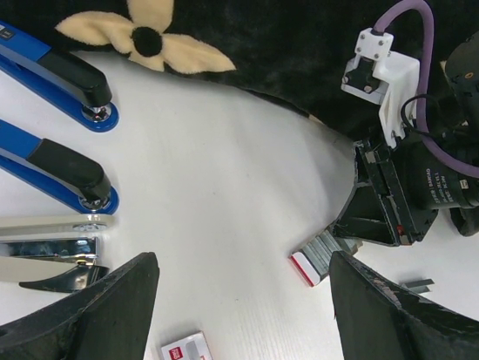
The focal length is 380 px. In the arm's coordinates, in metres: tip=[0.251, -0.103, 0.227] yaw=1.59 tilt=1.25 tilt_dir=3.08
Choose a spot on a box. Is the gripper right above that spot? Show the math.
Box: pixel (186, 355)
Going straight down, the gripper lands at: (192, 312)
Error right in the image ~ -0.005 m
Error up in the image ~ -0.037 m
Image right, in the arm's axes = (cos(yaw), sin(yaw)) = (cos(1.59), sin(1.59)) = (-0.019, 1.000)
Image up, in the arm's axes = (-sin(yaw), cos(yaw)) = (-1.000, -0.019)
Move = error right * image right + error up * image up = -0.005 * (-0.019, 1.000) + (-0.037) * (-1.000, -0.019) = (0.037, -0.004) m
Goal = tip + move = (0.251, -0.103) + (0.037, -0.004) = (0.288, -0.107) m
Length of the move = sqrt(0.037**2 + (-0.004)**2) = 0.037 m
Lined up (within 0.02 m)? 0.037 >= 0.02, so no
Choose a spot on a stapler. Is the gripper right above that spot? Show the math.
Stapler: pixel (53, 73)
Going straight down, the gripper lands at: (192, 312)
Error right in the image ~ -0.139 m
Error up in the image ~ 0.201 m
Image right, in the arm's axes = (cos(yaw), sin(yaw)) = (cos(1.59), sin(1.59)) = (-0.019, 1.000)
Image up, in the arm's axes = (-sin(yaw), cos(yaw)) = (-1.000, -0.019)
Move = error right * image right + error up * image up = -0.139 * (-0.019, 1.000) + 0.201 * (-1.000, -0.019) = (-0.198, -0.143) m
Goal = tip + move = (0.251, -0.103) + (-0.198, -0.143) = (0.053, -0.246) m
Length of the move = sqrt((-0.198)**2 + (-0.143)**2) = 0.244 m
Lined up (within 0.02 m)? 0.244 >= 0.02, so no
